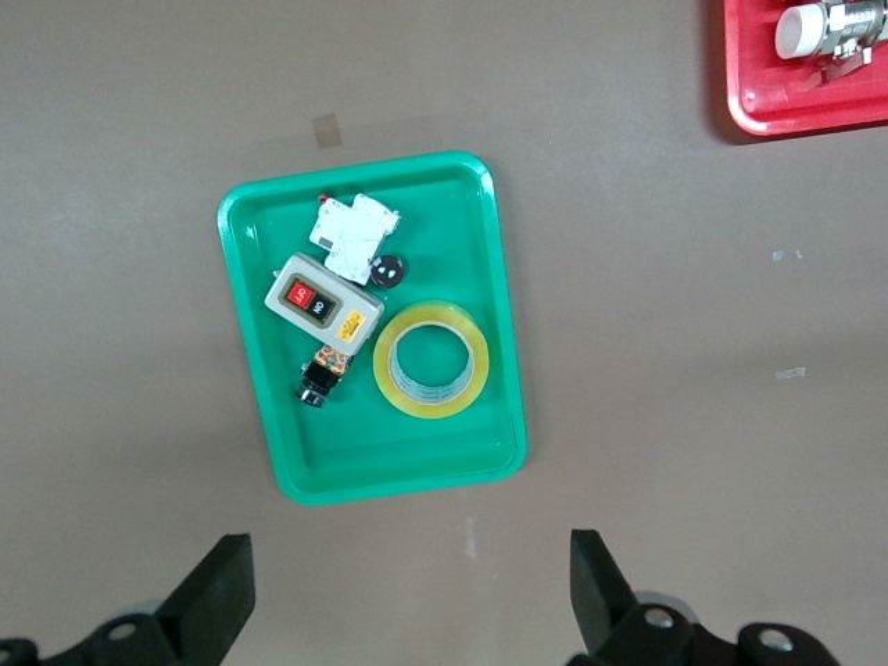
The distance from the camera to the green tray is 527 millimeters.
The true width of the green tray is 264 millimeters.
